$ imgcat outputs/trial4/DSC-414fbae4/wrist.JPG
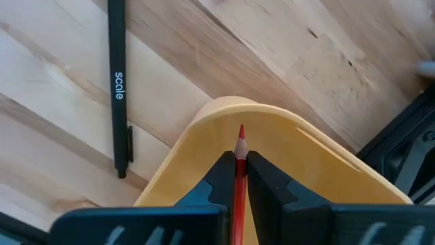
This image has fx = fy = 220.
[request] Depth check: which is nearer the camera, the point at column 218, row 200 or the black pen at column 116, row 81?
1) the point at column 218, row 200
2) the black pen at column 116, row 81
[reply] 1
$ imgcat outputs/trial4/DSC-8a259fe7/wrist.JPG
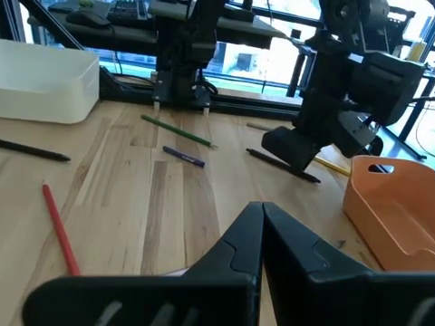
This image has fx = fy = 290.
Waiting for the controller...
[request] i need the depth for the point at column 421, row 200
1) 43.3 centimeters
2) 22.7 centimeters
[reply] 1
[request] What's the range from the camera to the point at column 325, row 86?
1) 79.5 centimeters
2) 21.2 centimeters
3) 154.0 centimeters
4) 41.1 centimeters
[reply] 4
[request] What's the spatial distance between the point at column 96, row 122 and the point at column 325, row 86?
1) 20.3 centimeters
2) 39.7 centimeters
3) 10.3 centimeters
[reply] 2
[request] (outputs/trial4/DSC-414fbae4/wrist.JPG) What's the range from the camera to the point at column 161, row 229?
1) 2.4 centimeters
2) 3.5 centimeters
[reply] 2
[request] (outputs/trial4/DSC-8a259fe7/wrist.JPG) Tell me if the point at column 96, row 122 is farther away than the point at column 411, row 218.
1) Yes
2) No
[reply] 1
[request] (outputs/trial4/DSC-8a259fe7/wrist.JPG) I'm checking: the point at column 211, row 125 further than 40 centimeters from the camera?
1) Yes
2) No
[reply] 1
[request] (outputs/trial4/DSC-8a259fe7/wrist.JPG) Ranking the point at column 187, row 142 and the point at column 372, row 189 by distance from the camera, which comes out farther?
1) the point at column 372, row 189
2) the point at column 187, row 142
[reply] 2
